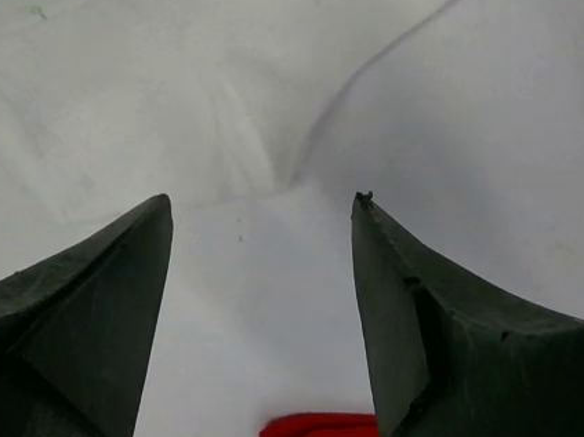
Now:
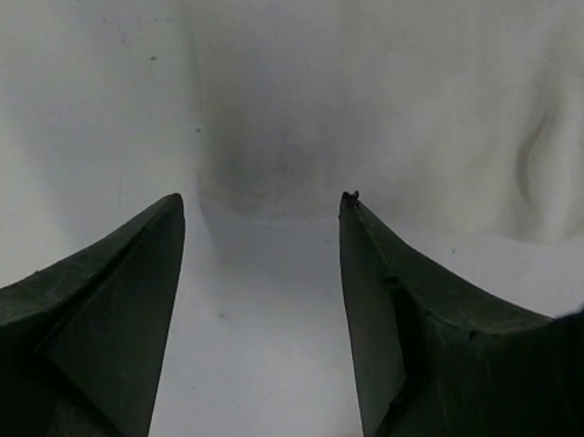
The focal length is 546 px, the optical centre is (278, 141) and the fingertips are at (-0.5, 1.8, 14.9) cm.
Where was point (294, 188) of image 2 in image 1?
[88, 198]
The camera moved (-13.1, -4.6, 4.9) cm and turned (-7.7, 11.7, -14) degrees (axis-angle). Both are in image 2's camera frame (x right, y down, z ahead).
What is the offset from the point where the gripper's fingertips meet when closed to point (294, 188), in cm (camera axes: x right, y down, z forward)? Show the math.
Same point in image 1: (88, 198)
Lens distortion: small
With the camera's turn undone = (88, 198) rotated by (7.7, -11.7, 14) degrees = (-48, 60)
Shift in x = -48 - 294 = -342 px
Pixels from centre = -48 - 278 = -326 px
Depth = (focal length * move right - pixels from centre * move ahead) / shift = (546 * (-13.1) - (-326) * 4.9) / (-342) = (-7152.6 - (-1597.4)) / (-342) = -5555.2 / (-342) = 16.2 cm
Right of the camera = (x - centre x) * depth / focal length = (294 - 278) * 16.2 / 546 = 0.5 cm
Down from the camera = (y - centre y) * depth / focal length = (188 - 141) * 16.2 / 546 = 1.4 cm
Offset = (right, down, depth) - fingertips = (0.5, 1.4, 16.2) - (-0.5, 1.8, 14.9) = (1.0, -0.4, 1.3) cm
Between the fingers? maybe
